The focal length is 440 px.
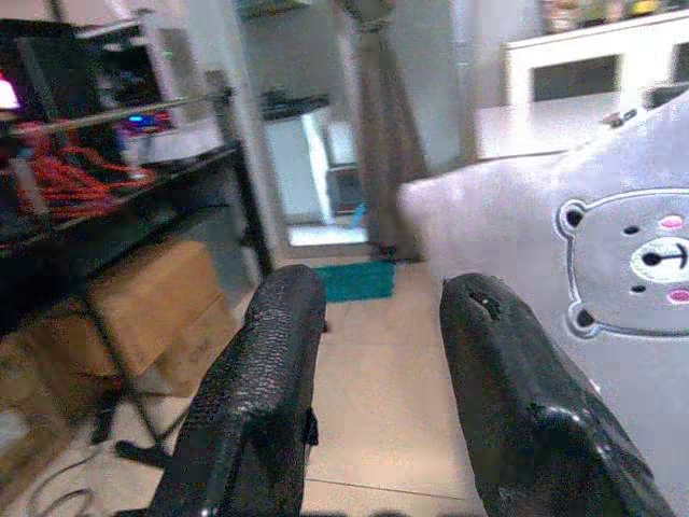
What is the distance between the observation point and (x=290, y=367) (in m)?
0.066

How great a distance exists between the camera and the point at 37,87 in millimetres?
930

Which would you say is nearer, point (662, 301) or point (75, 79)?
point (662, 301)

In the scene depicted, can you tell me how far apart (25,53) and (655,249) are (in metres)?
1.143

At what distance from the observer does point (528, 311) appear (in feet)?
0.264

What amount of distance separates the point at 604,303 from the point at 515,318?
25.1 cm

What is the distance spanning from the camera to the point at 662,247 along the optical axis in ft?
0.859

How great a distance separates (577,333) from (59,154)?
1.030 m

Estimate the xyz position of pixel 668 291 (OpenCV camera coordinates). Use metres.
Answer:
(0.189, 0.020, 0.265)

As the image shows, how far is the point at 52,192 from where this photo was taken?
35.83 inches

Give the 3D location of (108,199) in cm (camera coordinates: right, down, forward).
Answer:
(-51.7, -12.4, 93.1)

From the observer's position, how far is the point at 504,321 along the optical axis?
7.4 cm

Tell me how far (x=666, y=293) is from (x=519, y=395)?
0.262 metres

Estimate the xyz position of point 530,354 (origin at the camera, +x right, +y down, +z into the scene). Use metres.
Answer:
(0.027, 0.015, 0.067)

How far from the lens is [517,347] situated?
0.069 m

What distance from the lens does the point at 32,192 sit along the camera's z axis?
0.848m

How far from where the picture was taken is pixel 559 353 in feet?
0.231

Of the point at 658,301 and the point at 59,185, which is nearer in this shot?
the point at 658,301

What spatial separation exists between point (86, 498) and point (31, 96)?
3.127 feet
